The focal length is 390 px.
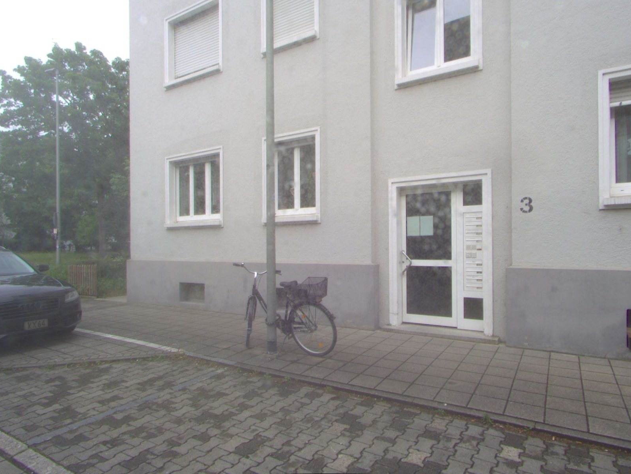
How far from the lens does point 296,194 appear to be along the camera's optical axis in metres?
7.33

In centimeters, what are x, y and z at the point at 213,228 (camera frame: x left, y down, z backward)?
(214, -17, -824)

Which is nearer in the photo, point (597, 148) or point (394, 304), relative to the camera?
point (597, 148)

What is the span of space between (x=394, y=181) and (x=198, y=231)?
4516 millimetres

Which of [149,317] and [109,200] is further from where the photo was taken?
[109,200]

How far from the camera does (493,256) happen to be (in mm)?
5362

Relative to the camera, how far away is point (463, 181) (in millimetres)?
5619

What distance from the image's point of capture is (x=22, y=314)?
5.33 metres

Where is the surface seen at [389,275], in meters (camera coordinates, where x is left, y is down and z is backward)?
(-1.20, 0.59, -6.17)

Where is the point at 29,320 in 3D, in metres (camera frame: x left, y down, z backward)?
(3.88, 1.10, -5.36)

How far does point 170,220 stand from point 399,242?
5516mm

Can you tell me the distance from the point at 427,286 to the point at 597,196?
2487 millimetres

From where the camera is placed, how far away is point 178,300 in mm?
8697

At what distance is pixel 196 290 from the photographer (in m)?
8.77

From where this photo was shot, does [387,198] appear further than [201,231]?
No

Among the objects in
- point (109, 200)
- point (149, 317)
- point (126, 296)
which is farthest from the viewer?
point (109, 200)

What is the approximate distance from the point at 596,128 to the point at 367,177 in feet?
10.1

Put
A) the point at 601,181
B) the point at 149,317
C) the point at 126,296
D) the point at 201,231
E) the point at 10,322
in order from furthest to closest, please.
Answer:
the point at 126,296 → the point at 201,231 → the point at 149,317 → the point at 10,322 → the point at 601,181

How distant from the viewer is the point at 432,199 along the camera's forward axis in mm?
6012

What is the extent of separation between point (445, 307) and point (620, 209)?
2517mm

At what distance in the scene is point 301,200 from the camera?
7.27 metres

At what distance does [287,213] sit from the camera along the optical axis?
7.44 metres

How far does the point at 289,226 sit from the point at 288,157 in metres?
1.60
